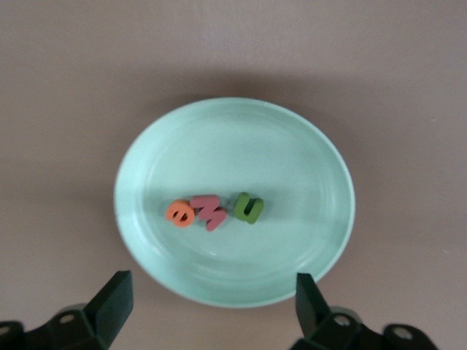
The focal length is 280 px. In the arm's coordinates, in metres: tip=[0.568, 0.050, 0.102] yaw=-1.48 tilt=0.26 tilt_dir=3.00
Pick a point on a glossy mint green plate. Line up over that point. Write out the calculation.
Glossy mint green plate: at (224, 147)
Where the gripper would land: (228, 203)
Gap right in the picture ≈ -0.003 m
Gap up in the picture ≈ 0.052 m
Picture right, in the arm's axes = (cos(yaw), sin(yaw)) = (cos(-1.48), sin(-1.48)) = (0.091, -0.996)
Picture up, in the arm's axes = (-sin(yaw), cos(yaw)) = (0.996, 0.091)
Move = gap right × picture right + gap up × picture up = -0.003 × (0.091, -0.996) + 0.052 × (0.996, 0.091) = (0.052, 0.008) m
Goal = tip + move = (0.568, 0.050) + (0.052, 0.008) = (0.620, 0.058) m
Length of the move = √(0.052² + 0.008²) = 0.053 m
Lined up before the move (within 0.02 m)? 0.053 ≥ 0.02, so no
